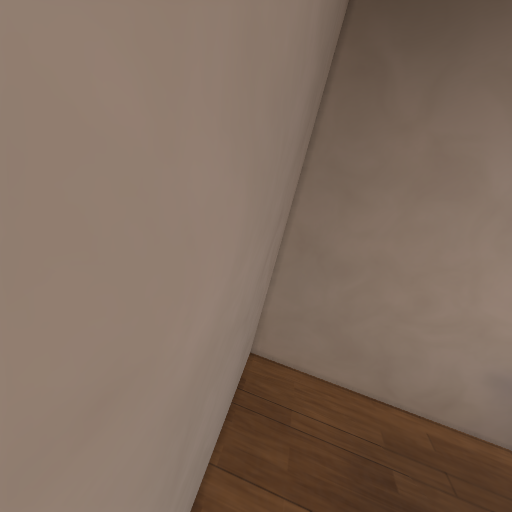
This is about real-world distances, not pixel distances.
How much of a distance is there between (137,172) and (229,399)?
1.576 metres

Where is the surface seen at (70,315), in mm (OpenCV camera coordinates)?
(-104, 33, 123)

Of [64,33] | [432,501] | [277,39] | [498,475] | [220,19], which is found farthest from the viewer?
[498,475]

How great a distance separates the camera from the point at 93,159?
110 mm

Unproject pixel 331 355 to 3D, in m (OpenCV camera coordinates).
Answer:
(0.667, 0.879, 1.932)

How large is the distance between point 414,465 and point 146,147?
2354mm

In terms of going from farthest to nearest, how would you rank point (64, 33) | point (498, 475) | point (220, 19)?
point (498, 475) → point (220, 19) → point (64, 33)

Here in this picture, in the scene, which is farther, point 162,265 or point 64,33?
point 162,265

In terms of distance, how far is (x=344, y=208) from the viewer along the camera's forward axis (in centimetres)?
157.0

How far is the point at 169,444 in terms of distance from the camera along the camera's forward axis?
1.271 feet

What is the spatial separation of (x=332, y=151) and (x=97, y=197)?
1.644m

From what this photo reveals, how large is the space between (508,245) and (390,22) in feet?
5.019

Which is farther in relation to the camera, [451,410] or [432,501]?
[451,410]

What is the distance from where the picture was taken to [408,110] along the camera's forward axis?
4.366 feet

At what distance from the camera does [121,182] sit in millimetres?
130

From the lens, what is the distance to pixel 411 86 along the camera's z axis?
4.253ft

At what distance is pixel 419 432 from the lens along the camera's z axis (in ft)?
5.745

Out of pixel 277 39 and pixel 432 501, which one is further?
pixel 432 501

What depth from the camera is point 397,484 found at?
1384 mm

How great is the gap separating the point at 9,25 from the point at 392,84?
5.931 feet

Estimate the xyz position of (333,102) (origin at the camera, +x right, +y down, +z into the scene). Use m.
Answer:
(0.499, -0.988, 1.408)

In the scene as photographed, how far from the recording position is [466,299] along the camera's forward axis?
1550mm

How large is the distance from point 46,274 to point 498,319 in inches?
92.39
